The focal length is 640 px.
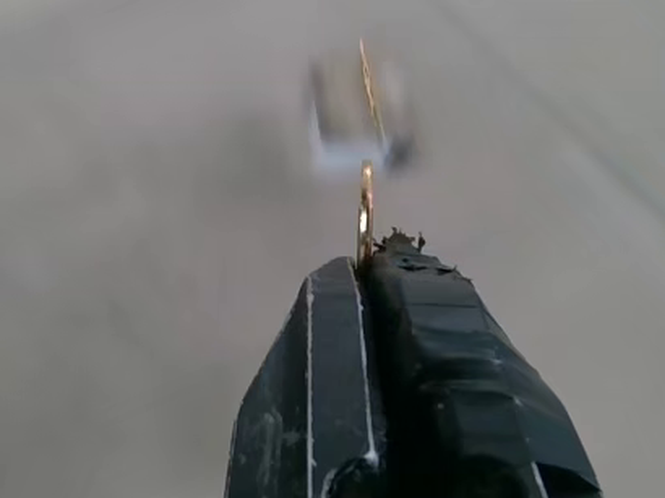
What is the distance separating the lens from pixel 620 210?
8.13 inches

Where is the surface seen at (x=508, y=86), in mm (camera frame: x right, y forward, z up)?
(60, 220, 55)

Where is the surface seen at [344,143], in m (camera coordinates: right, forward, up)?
(0.004, 0.194, 0.032)

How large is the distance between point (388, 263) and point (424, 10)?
171 mm

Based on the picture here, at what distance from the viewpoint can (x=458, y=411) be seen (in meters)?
0.06

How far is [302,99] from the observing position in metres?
0.20

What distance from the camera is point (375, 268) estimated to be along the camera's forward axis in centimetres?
8.5

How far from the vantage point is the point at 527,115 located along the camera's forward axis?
21.6 centimetres

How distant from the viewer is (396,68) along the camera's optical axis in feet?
0.70

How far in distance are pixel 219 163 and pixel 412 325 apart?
5.02 inches

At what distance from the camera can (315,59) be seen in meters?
0.21

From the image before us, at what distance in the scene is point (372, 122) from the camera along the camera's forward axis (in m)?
0.20

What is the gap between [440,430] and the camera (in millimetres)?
61

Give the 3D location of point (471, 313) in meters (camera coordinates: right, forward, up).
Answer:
(0.016, 0.073, -0.007)

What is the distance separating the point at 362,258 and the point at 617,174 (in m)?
0.15

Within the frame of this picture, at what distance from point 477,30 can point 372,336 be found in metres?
0.19

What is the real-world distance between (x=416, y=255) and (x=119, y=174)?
4.65 inches
